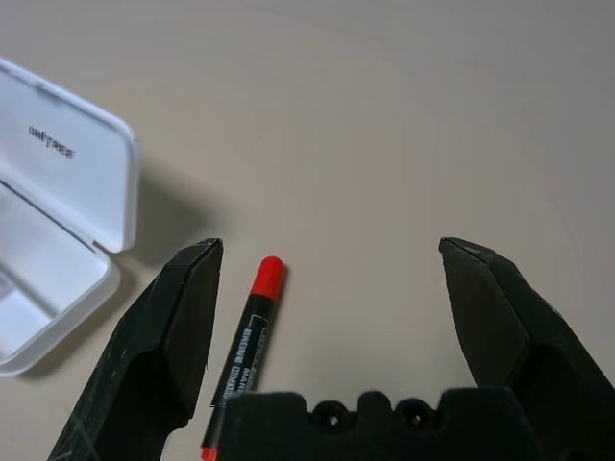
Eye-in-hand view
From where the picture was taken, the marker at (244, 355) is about 21.6 cm away.
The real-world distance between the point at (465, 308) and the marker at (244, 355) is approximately 14.6 cm.
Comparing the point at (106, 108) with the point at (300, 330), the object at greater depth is the point at (106, 108).
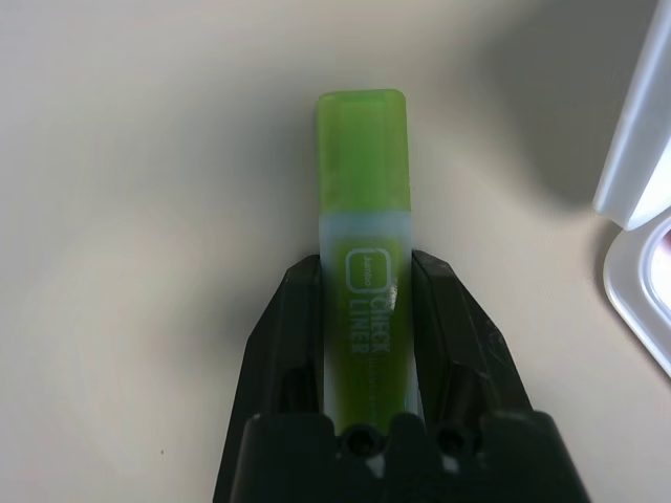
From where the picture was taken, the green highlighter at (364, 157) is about 10.2 cm away.
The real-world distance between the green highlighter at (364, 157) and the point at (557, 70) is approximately 6.1 cm.
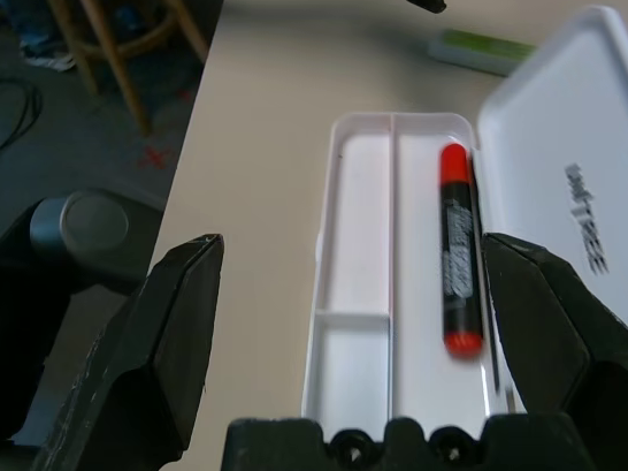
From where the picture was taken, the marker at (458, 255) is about 22.3 cm away.
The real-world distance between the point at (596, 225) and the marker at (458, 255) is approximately 6.1 cm.
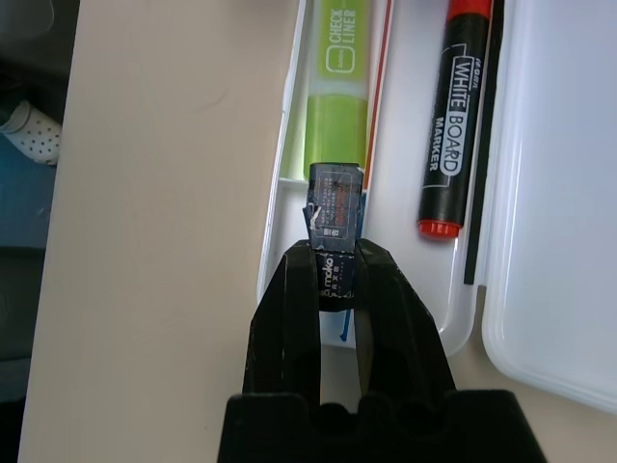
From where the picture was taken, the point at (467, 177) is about 15.0 cm away.
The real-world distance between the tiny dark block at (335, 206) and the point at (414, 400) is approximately 5.9 cm.
